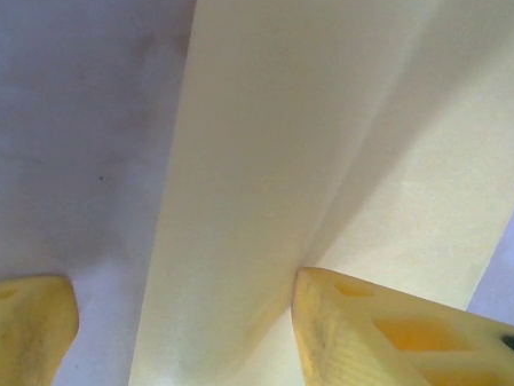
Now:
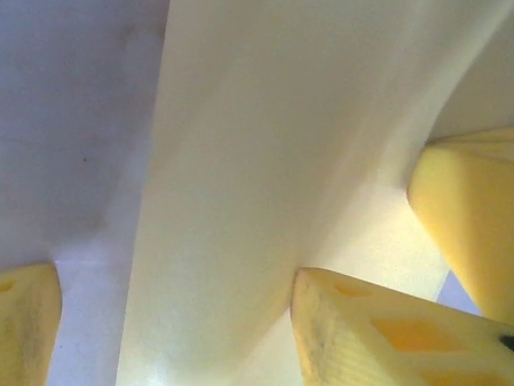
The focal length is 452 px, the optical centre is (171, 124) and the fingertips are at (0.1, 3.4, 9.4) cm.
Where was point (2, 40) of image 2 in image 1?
[13, 55]
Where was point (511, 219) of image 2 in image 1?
out of view
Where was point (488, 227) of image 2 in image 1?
out of view
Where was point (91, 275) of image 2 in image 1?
[107, 294]
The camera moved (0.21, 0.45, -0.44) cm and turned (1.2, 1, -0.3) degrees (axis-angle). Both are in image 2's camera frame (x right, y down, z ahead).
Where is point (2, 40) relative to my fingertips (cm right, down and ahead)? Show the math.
In image 1: (13, 55)
Lens distortion: small
With the camera's turn undone = (13, 55) rotated by (-1.2, -1, 0.3) degrees = (5, 63)
Disparity in y = 63 - 40 = 23 px
Pixels from centre = 63 - 124 = -61 px
Depth = (focal length * move down - pixels from centre * move ahead) / disparity = (452 * 0.45 - (-61) * (-0.44)) / 23 = (203.4 - 26.84) / 23 = 176.56 / 23 = 7.7 cm
Right of the camera = (x - centre x) * depth / focal length = (2 - 171) * 7.7 / 452 = -2.9 cm
Down from the camera = (y - centre y) * depth / focal length = (40 - 124) * 7.7 / 452 = -1.4 cm
From the fingertips = (right, down, depth) - fingertips = (-2.9, -1.4, 7.7) - (0.1, 3.4, 9.4) = (-3.0, -4.8, -1.7) cm
If I closed now, would that point be between the fingertips? no
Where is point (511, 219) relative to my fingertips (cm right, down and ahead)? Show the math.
In image 1: out of view, so can't triangulate
Estimated depth ~ 7.6 cm
Right of the camera = (x - centre x) * depth / focal length = (511 - 171) * 7.6 / 452 = 5.7 cm
Down from the camera = (y - centre y) * depth / focal length = (219 - 124) * 7.6 / 452 = 1.6 cm
From the fingertips = (right, down, depth) - fingertips = (5.7, 1.6, 7.6) - (0.1, 3.4, 9.4) = (5.6, -1.8, -1.8) cm
If I closed now, would that point be between the fingertips? no
